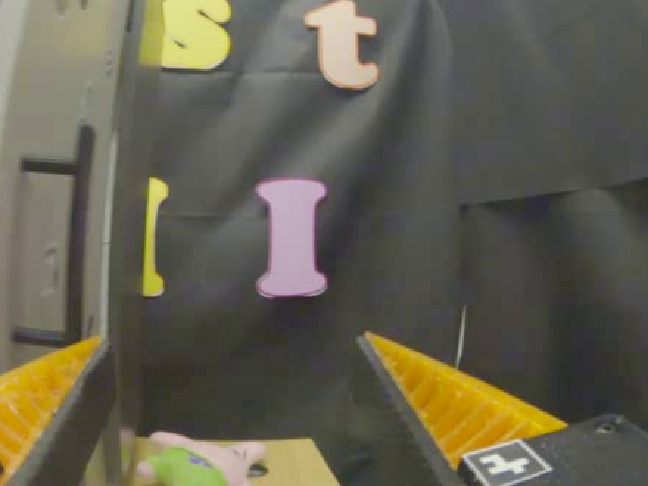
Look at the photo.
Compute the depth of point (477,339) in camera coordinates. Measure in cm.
106.9

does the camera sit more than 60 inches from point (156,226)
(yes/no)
no

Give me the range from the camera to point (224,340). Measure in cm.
103.5

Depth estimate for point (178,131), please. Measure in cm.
99.1

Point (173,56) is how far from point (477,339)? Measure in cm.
105.1

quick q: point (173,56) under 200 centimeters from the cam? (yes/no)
yes

